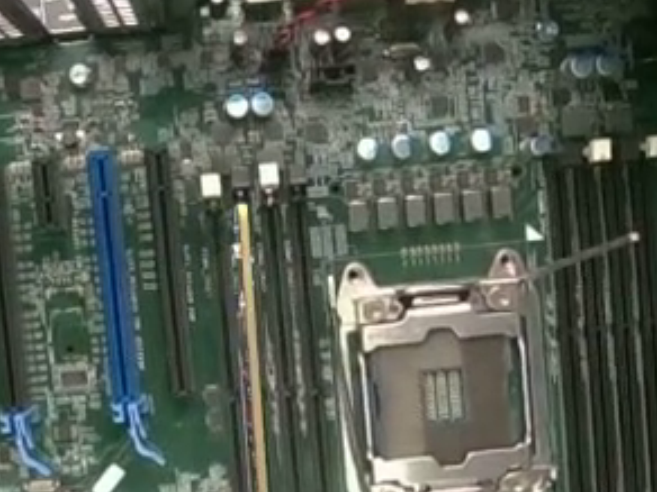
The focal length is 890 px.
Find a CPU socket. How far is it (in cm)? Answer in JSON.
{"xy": [437, 360], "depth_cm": 32.6}
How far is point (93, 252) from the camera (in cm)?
32.9
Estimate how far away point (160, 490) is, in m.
0.33
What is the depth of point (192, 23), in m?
0.33
